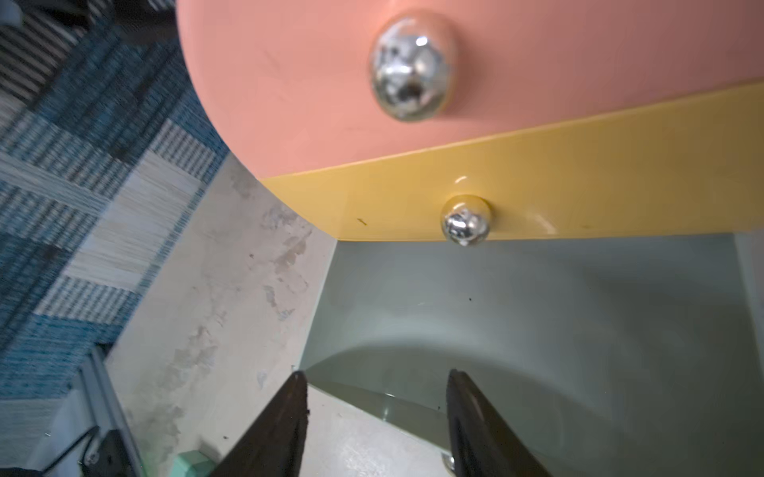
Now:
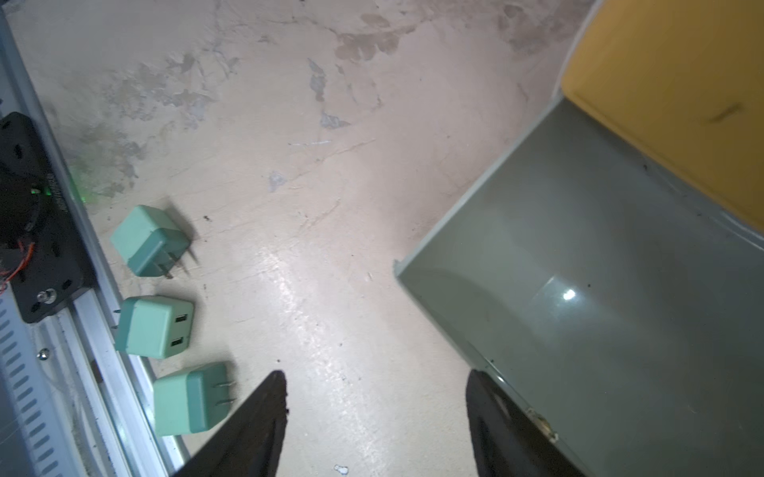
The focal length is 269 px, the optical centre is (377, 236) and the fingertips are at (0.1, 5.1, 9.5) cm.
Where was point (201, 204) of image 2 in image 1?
[220, 428]
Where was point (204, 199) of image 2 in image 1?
[221, 423]
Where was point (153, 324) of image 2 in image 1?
out of view
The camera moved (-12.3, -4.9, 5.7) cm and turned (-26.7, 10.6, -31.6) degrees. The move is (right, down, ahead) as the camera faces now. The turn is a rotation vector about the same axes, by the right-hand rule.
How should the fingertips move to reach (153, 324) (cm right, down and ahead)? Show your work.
Match in image 1: out of view, so can't triangulate
Depth ≈ 21.4 cm
Right of the camera ≈ -17.9 cm
Down from the camera ≈ 6.6 cm
From the fingertips = (right, down, depth) − fingertips = (-17.9, 6.6, 21.4) − (0.1, 5.1, 9.5) = (-18.0, 1.5, 11.9) cm
Would the fingertips close on that exact spot? no
